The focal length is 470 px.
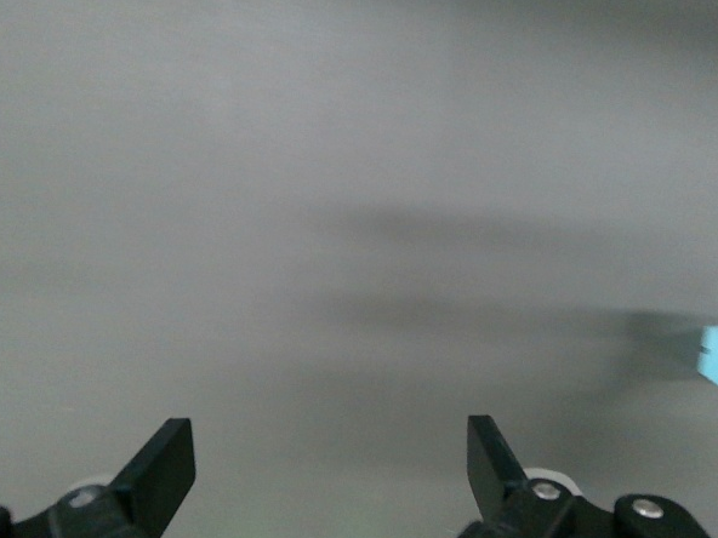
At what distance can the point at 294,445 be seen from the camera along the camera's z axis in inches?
22.59

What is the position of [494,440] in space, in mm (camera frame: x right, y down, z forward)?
(38, 48, 130)

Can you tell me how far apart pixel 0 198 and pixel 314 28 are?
0.355 m

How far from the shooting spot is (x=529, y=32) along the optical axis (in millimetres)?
436

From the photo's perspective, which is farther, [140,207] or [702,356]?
[702,356]

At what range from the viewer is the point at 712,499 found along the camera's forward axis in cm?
62.2

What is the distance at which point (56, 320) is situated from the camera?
51.4 cm

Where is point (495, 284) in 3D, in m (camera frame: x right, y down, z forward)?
(0.150, 0.017, 0.515)

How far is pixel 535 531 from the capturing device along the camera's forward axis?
0.091 metres

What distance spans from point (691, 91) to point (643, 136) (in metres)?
0.059

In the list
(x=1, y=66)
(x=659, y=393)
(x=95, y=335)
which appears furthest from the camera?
(x=659, y=393)

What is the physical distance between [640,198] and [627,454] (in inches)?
13.14

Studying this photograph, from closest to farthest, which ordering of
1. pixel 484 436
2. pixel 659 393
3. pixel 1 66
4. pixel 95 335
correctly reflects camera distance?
1. pixel 484 436
2. pixel 1 66
3. pixel 95 335
4. pixel 659 393

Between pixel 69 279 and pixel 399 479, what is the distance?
1.484 feet

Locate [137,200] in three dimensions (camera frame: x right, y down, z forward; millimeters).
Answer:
(-224, -69, 475)

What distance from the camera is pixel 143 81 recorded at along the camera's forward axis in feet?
1.445

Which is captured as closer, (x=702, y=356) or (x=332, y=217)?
(x=332, y=217)

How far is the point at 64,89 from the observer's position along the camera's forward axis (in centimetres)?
44.0

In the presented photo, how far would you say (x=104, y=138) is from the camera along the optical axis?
456 mm

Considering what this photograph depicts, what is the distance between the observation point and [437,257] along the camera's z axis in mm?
504

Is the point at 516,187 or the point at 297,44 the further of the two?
the point at 516,187

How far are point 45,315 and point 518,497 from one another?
0.556 meters

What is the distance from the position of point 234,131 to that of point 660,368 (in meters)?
0.554
